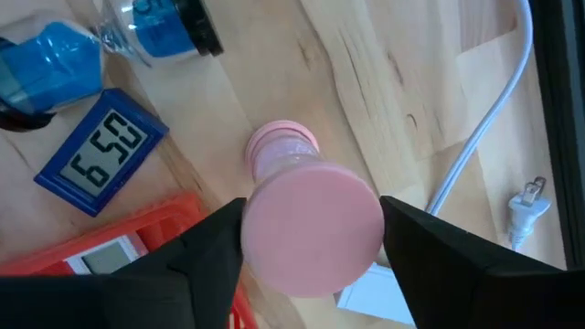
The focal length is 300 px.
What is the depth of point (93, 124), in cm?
15.1
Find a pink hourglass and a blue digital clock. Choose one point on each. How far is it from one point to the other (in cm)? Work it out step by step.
Pink hourglass: pixel (308, 224), depth ≈ 8.6 cm
Blue digital clock: pixel (101, 151), depth ≈ 15.6 cm
Offset across the image ≈ 10.8 cm
Depth offset = 15.6 − 8.6 = 7.0 cm
Distance = √(offset across the image² + depth offset²) = √(10.8² + 7.0²) = 12.9 cm
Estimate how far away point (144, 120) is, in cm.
15.5
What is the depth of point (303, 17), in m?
0.17
